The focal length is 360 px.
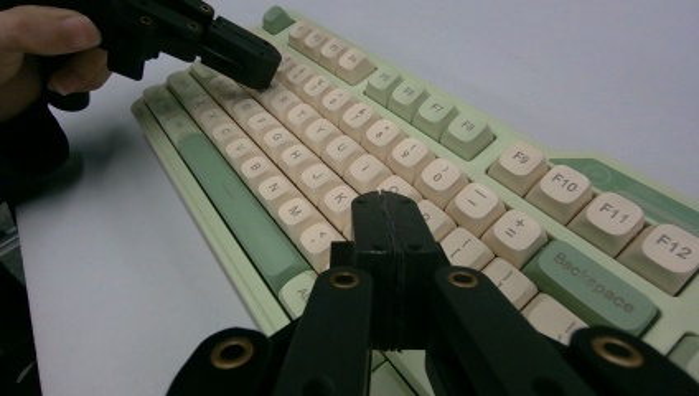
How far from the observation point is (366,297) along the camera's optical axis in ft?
0.21

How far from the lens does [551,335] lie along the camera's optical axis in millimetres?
111

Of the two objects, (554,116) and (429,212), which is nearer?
(429,212)

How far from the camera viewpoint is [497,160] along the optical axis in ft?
0.49

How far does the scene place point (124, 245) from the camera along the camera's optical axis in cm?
20.2

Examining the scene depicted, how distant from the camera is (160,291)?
0.18 m

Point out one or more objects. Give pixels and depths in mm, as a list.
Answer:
- Backspace key (589, 284): 115 mm

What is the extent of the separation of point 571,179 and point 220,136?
0.17 metres

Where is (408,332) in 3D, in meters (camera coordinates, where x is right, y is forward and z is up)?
(0.013, 0.076, -0.028)

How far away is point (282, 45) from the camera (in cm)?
25.1

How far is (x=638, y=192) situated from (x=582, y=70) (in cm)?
12.7

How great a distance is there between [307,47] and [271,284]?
0.16 metres

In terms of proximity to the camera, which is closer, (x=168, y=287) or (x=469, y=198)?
(x=469, y=198)

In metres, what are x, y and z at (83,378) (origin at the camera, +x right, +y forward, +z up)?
(-0.119, 0.159, -0.081)

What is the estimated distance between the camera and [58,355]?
0.552 ft

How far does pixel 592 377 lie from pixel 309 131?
161 mm

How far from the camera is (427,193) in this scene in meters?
0.15

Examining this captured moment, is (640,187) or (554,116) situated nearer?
(640,187)
